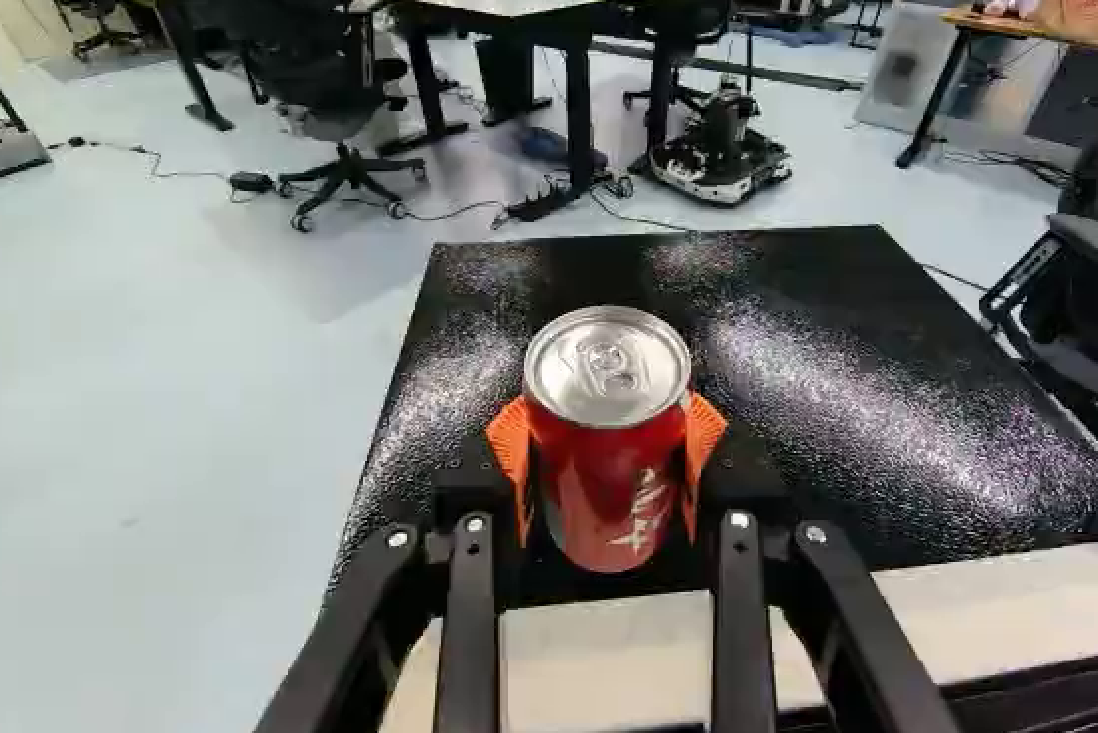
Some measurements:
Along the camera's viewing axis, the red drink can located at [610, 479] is 15.6cm out.
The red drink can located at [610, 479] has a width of 4.9cm.
